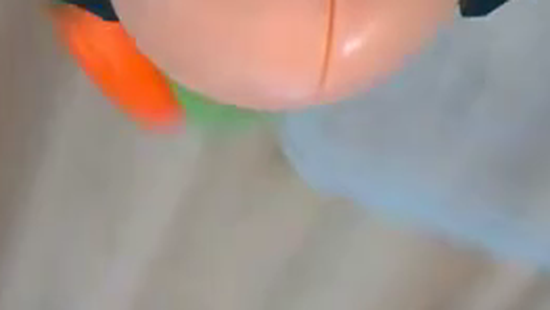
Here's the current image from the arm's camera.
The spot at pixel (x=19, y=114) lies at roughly 33.5 cm from the camera.
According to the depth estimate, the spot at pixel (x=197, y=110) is 31.2 cm from the camera.
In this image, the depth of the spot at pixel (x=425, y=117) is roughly 33.1 cm.
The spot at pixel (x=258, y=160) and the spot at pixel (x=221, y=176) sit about 2.2 cm from each other.
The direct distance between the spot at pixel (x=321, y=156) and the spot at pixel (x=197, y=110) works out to 7.0 cm.
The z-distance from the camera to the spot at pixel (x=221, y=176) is 35.3 cm.
